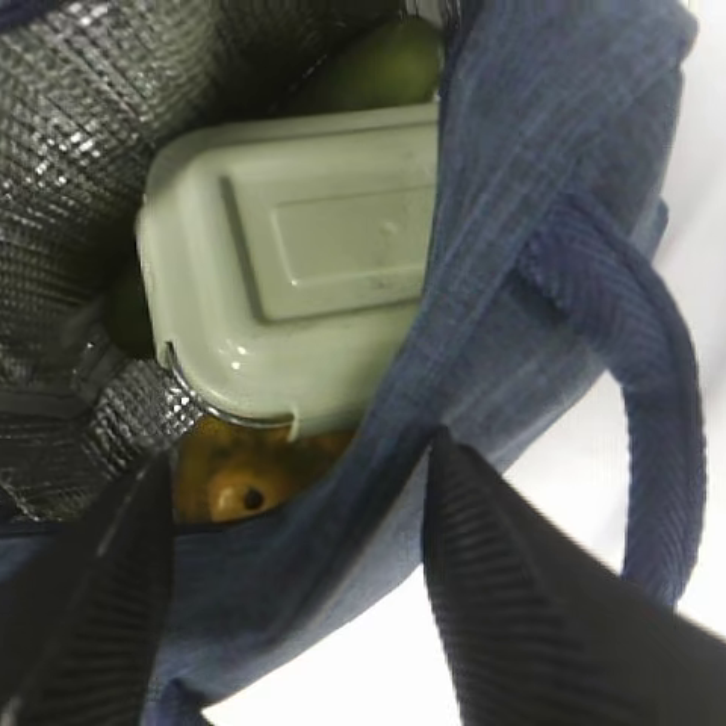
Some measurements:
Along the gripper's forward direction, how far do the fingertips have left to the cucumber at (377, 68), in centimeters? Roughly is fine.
18 cm
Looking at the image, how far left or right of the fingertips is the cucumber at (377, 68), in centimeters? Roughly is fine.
right: 3 cm
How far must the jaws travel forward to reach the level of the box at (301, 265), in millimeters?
107 mm
